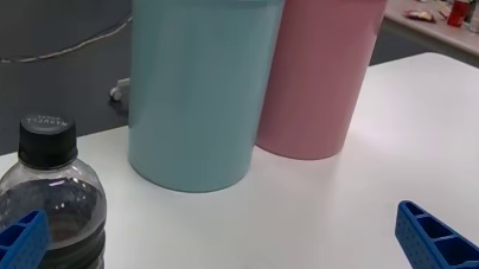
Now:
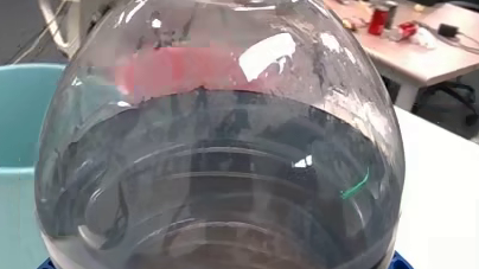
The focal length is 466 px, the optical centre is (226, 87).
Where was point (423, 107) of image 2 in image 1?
out of view
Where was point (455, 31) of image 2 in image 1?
out of view
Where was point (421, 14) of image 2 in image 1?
out of view
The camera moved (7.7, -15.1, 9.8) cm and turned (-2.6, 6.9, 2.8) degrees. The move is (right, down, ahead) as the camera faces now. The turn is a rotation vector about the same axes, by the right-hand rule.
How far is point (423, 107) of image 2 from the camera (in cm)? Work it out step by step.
In image 1: out of view, so can't triangulate
Depth by eye ≈ 300.0 cm
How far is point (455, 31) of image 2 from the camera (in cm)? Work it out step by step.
In image 1: out of view, so can't triangulate
Depth by eye ≈ 182.2 cm
